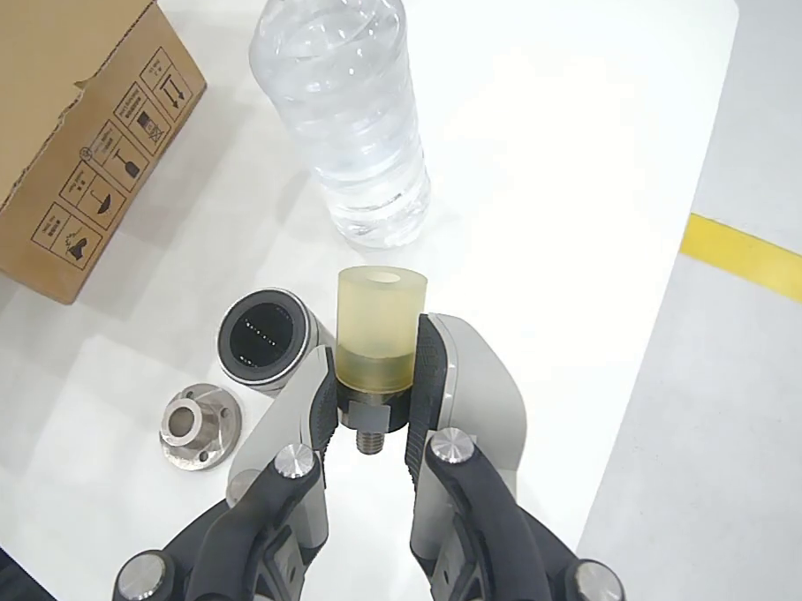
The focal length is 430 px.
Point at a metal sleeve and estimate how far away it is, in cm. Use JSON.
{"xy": [266, 337], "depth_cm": 22.7}
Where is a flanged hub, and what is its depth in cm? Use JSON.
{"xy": [198, 429], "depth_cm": 25.0}
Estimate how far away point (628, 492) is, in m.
0.713
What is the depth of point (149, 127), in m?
0.347
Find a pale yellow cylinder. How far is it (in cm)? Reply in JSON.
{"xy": [377, 326], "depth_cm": 10.8}
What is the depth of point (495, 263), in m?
0.271
